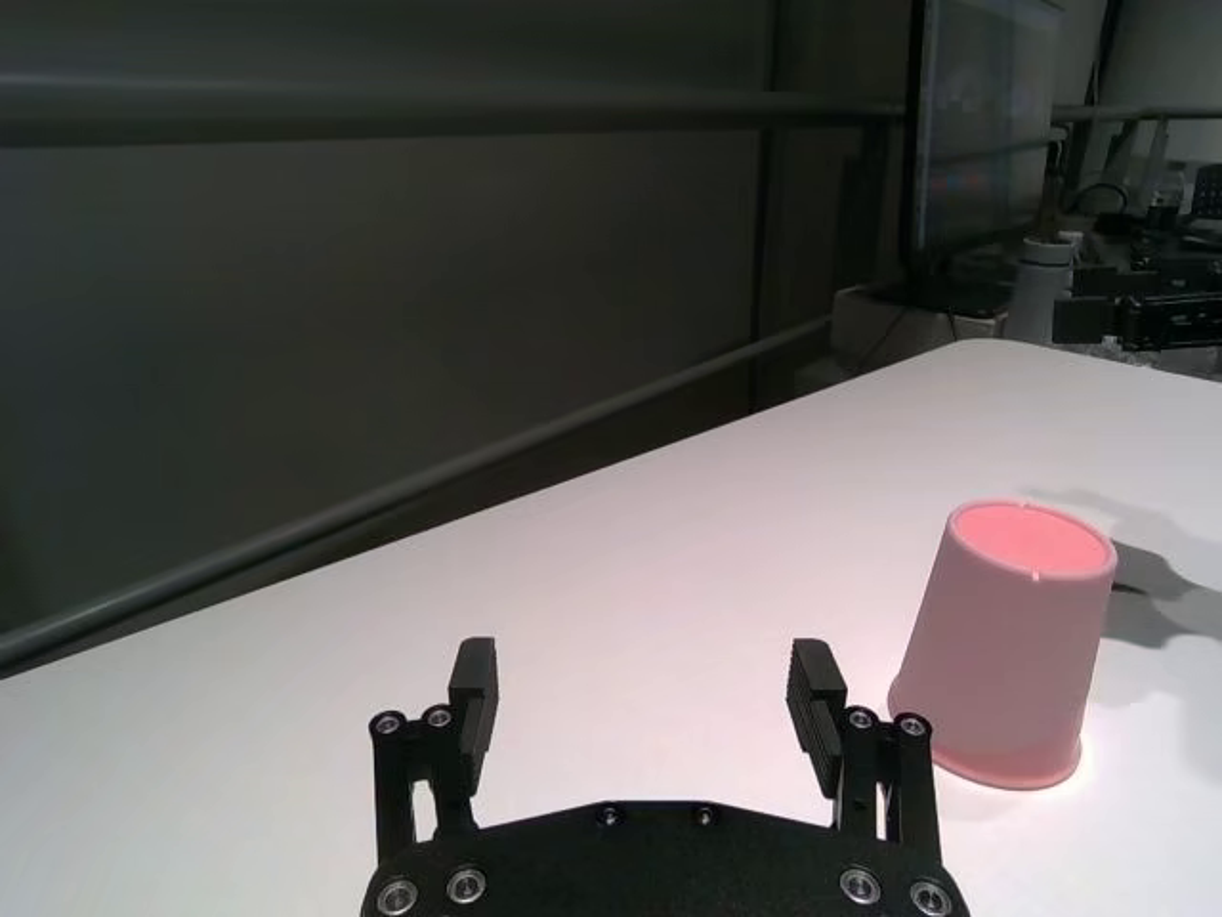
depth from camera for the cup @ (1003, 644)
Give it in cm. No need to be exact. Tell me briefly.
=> The camera sees the cup @ (1003, 644) at a depth of 24 centimetres.
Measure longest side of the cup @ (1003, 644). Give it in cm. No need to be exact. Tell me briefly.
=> The physical length of the cup @ (1003, 644) comes to roughly 10 centimetres.
